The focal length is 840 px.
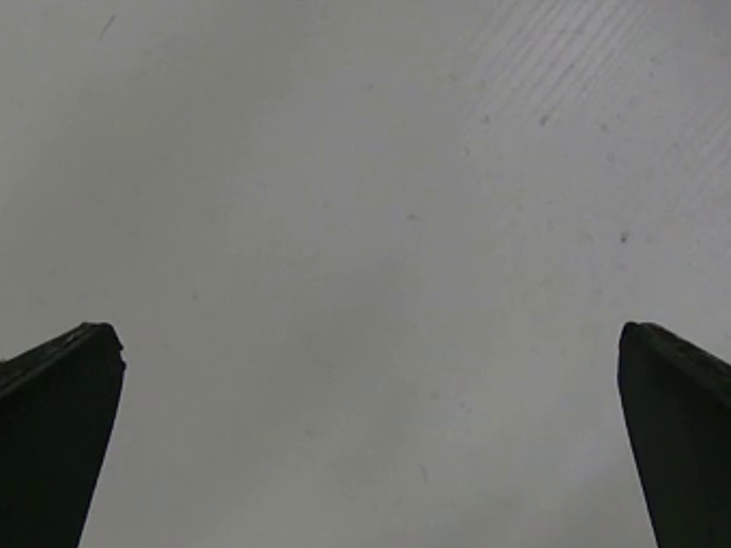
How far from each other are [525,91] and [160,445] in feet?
0.649

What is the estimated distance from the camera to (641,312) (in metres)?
0.283

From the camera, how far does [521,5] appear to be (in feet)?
0.946

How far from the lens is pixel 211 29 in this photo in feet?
1.059

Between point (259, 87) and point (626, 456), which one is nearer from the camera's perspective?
point (626, 456)

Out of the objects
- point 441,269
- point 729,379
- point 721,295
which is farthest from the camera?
point 441,269

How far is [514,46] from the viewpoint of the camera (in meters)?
0.290

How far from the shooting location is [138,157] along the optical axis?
0.335 meters

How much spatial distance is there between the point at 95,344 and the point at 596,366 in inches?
7.59

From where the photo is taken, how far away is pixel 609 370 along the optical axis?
0.288 m

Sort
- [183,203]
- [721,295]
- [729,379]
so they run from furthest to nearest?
[183,203], [721,295], [729,379]

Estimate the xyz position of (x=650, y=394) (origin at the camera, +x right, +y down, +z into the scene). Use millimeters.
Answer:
(45, 19, 132)

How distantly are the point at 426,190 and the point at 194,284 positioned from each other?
0.100m

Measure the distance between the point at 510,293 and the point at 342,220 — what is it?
0.221 feet

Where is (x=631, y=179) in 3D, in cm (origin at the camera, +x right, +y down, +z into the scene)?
(9.0, -3.2, 28.2)

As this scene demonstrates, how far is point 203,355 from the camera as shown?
33.3cm

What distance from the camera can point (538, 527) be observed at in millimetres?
299

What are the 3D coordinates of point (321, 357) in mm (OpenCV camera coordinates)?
(-16, 31, 319)

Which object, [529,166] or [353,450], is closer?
[529,166]

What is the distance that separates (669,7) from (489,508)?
18.5cm

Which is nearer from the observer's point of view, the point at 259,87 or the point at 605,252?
the point at 605,252

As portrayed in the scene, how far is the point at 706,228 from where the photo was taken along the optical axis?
27.5 centimetres
